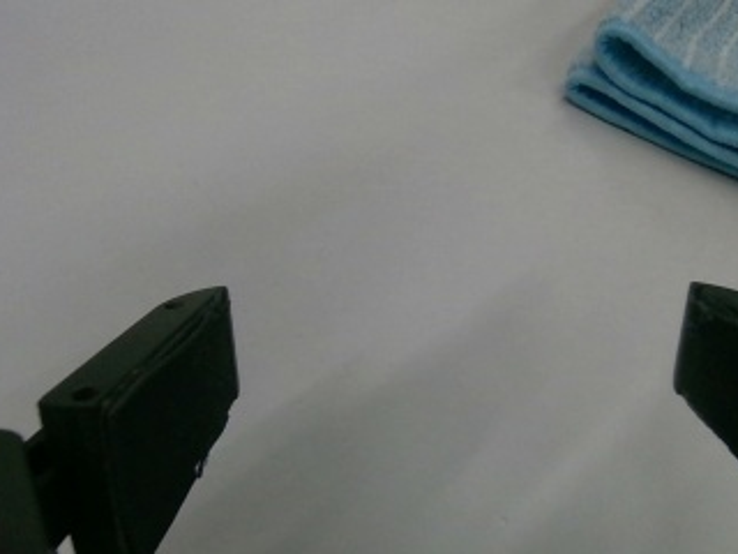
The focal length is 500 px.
Prompt: Can you tell how far the spot at x=723, y=91 is from the camera? Roughly is fine. Spell it out.
Response: one hundred sixty-three millimetres

Prompt: Out of the spot at x=379, y=442 and the spot at x=503, y=220, which is closer in?
Response: the spot at x=379, y=442

Prompt: Would the spot at x=411, y=278 be more than 300 millimetres from the camera in this shot? (Y/N)
Response: N

Prompt: how far apart the spot at x=503, y=220 and the spot at x=653, y=257
Roughly is fine. Spell it out.
Response: fifty millimetres

Prompt: In the actual world, the spot at x=379, y=442 is how far from the spot at x=723, y=91? Roughly is fine. Spell it out.
Response: one hundred sixty-three millimetres

